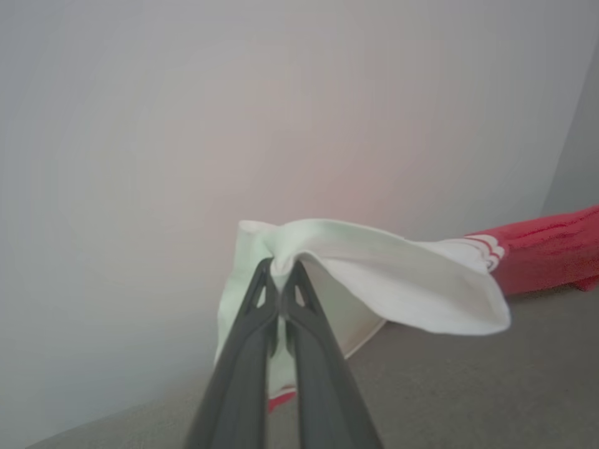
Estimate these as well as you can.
Operator: So how far away from us is pixel 65,96 in this picture?
A: 10.1 inches
B: 6.9 inches
Robot: A: 10.1 inches
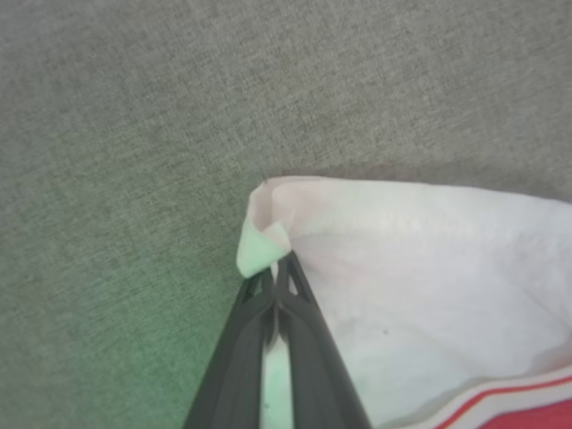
Operator: So how far away from us is the white sleeve near 437,286 in this picture?
A: 4.0 inches
B: 2.3 inches
Robot: A: 4.0 inches
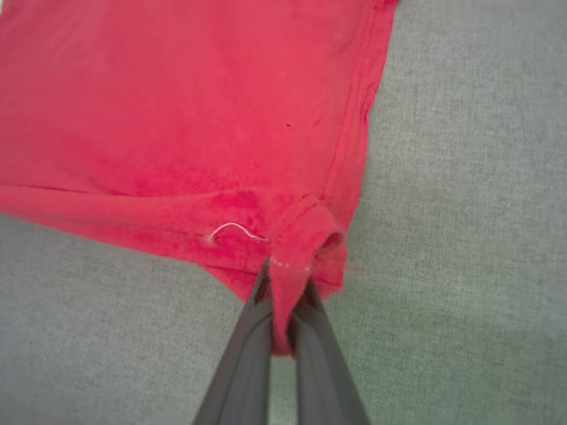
Operator: So how far away from us is pixel 548,375 in this picture?
A: 4.8 inches
B: 6.9 inches
C: 3.4 inches
D: 9.7 inches
Robot: A: 4.8 inches
